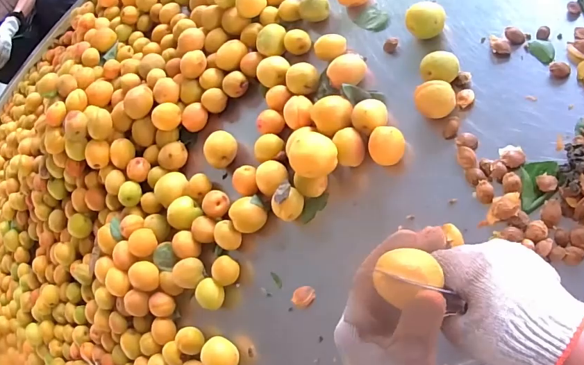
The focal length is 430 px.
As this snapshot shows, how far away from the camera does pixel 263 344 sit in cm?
53.6

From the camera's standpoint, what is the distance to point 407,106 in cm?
48.6

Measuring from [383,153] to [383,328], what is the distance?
0.230 metres

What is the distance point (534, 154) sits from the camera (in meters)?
0.391

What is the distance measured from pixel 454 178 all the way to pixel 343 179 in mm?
136

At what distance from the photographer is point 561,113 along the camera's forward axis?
38.8 cm

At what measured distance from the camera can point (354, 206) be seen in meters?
0.494

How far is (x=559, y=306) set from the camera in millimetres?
219

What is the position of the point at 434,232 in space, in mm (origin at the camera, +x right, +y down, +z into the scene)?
(97, 34, 278)

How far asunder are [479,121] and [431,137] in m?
0.057

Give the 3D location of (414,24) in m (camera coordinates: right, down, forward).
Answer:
(0.137, -0.190, 0.467)

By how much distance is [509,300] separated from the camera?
22.2 cm

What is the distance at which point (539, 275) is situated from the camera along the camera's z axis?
238 millimetres

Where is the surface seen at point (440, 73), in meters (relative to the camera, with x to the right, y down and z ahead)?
(0.159, -0.122, 0.438)

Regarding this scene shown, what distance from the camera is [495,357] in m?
0.224
